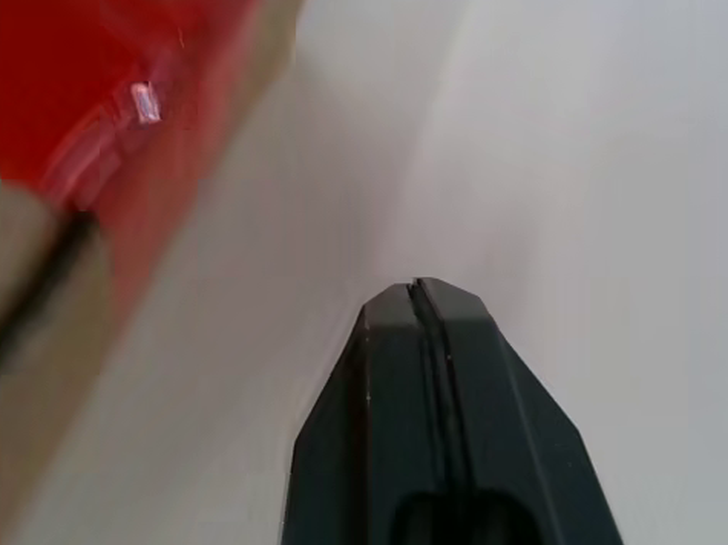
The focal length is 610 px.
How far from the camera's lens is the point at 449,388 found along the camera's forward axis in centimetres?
6.4

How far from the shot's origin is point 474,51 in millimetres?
186

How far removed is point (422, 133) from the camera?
6.65 inches

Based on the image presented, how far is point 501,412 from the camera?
0.205 feet

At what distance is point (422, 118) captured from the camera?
0.171 meters

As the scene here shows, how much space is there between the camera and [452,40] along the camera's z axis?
185 millimetres

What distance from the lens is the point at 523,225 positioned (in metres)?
0.167

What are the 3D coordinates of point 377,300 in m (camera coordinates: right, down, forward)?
(0.002, 0.004, 0.081)

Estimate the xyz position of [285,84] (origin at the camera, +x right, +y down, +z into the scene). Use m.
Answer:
(-0.021, -0.051, 0.162)

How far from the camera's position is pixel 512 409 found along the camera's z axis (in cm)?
6.3

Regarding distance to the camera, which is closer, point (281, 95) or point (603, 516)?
point (603, 516)

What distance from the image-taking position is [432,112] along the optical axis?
17.3 cm

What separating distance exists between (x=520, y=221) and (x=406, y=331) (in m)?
0.105

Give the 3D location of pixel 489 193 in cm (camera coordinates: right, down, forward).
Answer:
(3.5, -2.2, 16.8)

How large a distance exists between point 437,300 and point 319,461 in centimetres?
2.7

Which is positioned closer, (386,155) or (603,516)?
(603,516)

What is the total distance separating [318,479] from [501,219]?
11.9 centimetres

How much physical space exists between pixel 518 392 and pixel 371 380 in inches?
0.63

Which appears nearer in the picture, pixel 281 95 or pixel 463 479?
pixel 463 479
